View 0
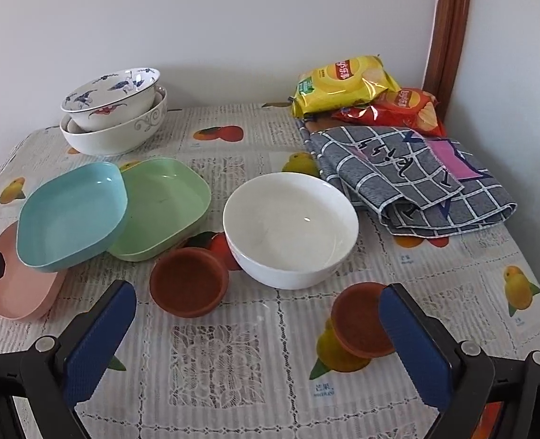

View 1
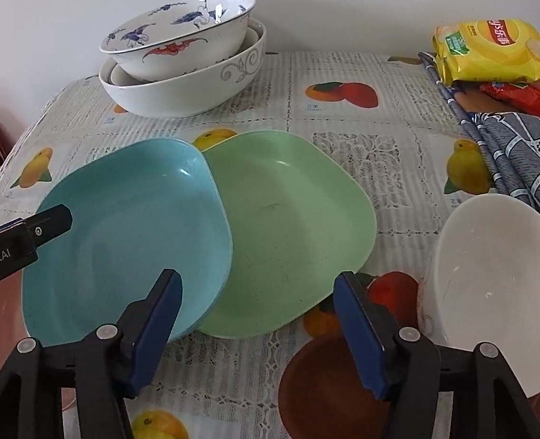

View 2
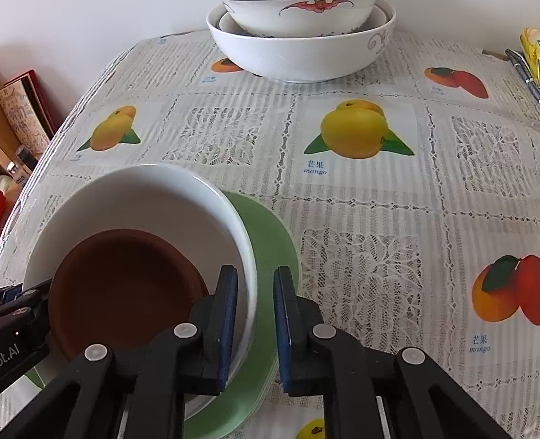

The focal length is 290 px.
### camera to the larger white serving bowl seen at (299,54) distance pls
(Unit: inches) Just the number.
8.2

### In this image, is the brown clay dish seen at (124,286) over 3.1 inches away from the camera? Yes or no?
Yes

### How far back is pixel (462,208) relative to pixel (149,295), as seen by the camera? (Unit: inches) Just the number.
2.3

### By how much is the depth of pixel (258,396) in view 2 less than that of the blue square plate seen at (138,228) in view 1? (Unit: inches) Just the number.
2.8

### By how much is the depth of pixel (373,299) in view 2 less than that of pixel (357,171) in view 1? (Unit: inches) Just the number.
2.9

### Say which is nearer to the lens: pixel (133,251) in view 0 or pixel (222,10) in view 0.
pixel (133,251) in view 0

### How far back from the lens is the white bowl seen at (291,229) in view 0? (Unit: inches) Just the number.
11.8

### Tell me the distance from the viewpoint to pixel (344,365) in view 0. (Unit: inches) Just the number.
8.8

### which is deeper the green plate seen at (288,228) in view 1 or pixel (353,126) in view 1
pixel (353,126) in view 1

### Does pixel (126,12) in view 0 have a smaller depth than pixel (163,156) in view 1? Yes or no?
No

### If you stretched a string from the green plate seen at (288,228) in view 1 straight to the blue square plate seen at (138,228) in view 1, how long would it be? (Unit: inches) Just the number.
4.2

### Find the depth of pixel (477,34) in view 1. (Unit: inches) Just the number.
9.5

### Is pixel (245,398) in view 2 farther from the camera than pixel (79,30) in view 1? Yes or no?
No

